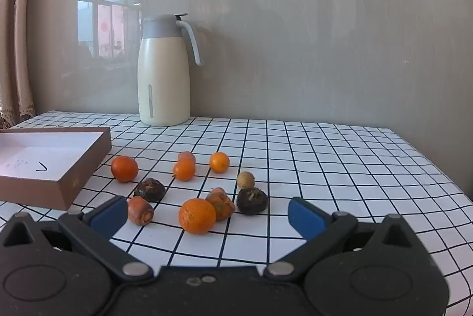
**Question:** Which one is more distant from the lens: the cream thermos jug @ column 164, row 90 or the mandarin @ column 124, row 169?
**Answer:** the cream thermos jug

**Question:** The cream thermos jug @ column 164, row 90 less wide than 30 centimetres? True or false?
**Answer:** true

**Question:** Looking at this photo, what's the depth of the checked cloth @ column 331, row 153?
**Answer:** 45 centimetres

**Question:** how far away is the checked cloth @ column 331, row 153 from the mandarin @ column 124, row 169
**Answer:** 39 centimetres

